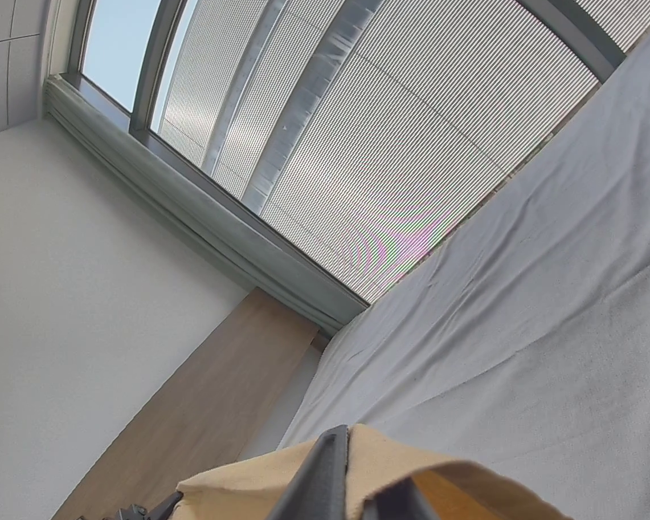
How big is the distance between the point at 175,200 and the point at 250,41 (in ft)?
2.64

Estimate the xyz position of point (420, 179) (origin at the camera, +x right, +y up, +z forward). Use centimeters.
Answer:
(36.3, 31.2, 108.1)

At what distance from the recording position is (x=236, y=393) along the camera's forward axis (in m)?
1.09

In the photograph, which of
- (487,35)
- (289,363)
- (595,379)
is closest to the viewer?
(595,379)

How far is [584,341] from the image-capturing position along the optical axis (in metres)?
0.25

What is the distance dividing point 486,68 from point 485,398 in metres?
1.02

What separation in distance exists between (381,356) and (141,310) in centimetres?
106.7

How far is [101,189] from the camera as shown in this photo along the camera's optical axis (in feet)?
4.85

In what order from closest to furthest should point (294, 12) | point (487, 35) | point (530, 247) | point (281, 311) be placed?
1. point (530, 247)
2. point (487, 35)
3. point (294, 12)
4. point (281, 311)

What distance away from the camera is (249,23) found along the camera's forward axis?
1038mm

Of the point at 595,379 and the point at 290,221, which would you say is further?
the point at 290,221

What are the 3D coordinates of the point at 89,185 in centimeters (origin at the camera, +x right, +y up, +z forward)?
(-138.3, 44.6, 145.6)

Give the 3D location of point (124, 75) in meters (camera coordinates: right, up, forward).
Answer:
(-1.234, 1.121, 1.443)

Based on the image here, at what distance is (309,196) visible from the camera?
130.9 centimetres

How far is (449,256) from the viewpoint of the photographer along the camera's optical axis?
84.0cm

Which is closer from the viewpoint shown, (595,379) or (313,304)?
(595,379)

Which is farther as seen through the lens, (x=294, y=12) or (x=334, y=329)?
(x=334, y=329)

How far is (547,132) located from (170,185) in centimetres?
162.0

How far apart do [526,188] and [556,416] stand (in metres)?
0.62

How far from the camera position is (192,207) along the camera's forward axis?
1354mm

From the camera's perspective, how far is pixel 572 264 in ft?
1.12

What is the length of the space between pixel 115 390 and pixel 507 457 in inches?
48.82

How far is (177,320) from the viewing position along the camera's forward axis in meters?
1.26
